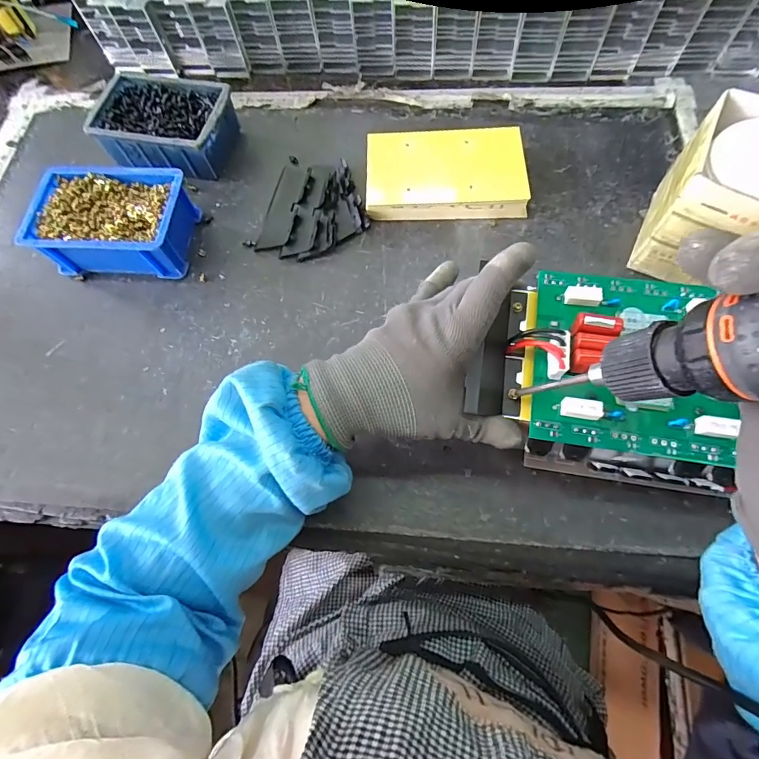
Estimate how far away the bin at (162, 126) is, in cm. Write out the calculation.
Endpoints: (87, 118), (239, 135)
True span ≈ 17.8 cm
Span in pixels = √((239 - 87)² + (135 - 118)²) = 153 px
Focal length ≈ 420 px
Depth = focal length · true span / span in pixels = 420 · 17.8 / 153 = 48.9 cm
